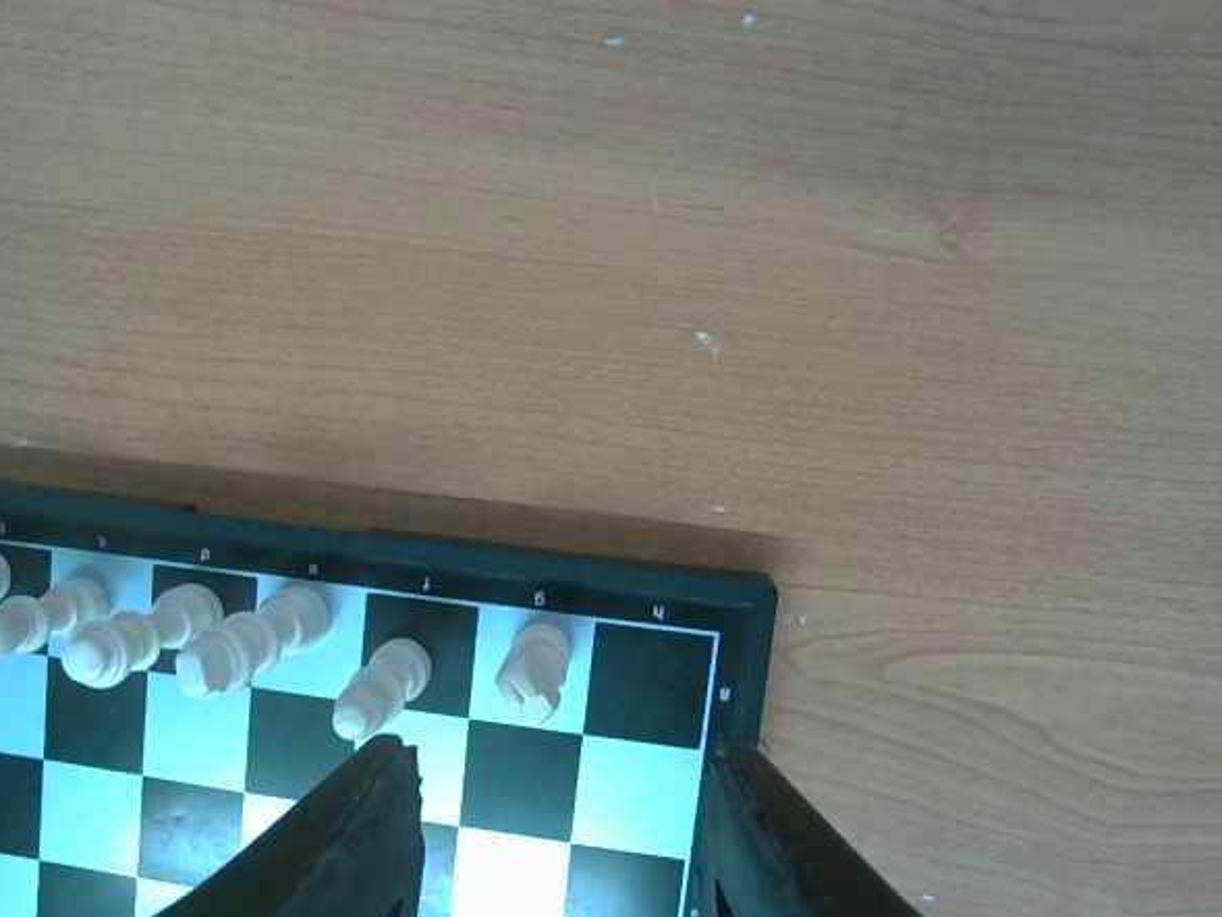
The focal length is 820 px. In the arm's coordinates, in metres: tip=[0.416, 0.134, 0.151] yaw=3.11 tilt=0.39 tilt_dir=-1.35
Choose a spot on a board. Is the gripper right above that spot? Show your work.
Board: at (63, 808)
Spot straight below the gripper: (617, 593)
Error right in the picture ≈ -0.164 m
Error up in the picture ≈ -0.069 m
Picture right, in the arm's axes = (cos(yaw), sin(yaw)) = (cos(3.11), sin(3.11)) = (-1.000, 0.032)
Picture up, in the arm's axes = (-sin(yaw), cos(yaw)) = (-0.032, -1.000)
Move = error right × picture right + error up × picture up = -0.164 × (-1.000, 0.032) + (-0.069) × (-0.032, -1.000) = (0.166, 0.064) m
Goal = tip + move = (0.416, 0.134) + (0.166, 0.064) = (0.582, 0.198) m
Length of the move = √(0.166² + 0.064²) = 0.178 m
Lined up (within 0.02 m)? 0.178 ≥ 0.02, so no
